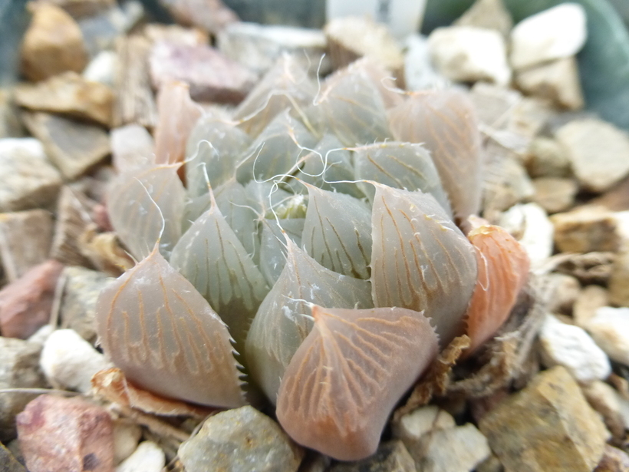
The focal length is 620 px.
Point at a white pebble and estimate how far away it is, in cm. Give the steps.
Pixel: (469, 54)
Edge pixels: (428, 41), (510, 69)
Span in pixels = √((510 - 428)² + (69 - 41)²) = 87 px
True span ≈ 1.4 cm
Distance = focal length × true span / span in pixels = 620 × 1.4 / 87 = 10.0 cm
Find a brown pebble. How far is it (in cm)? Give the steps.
Pixel: (52, 44)
Edge pixels: (48, 77), (55, 6)
Span in pixels = √((55 - 48)² + (77 - 6)²) = 71 px
True span ≈ 1.1 cm
Distance = focal length × true span / span in pixels = 620 × 1.1 / 71 = 9.6 cm
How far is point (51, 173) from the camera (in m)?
0.086
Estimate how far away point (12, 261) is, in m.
0.078
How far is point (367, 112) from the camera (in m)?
0.064
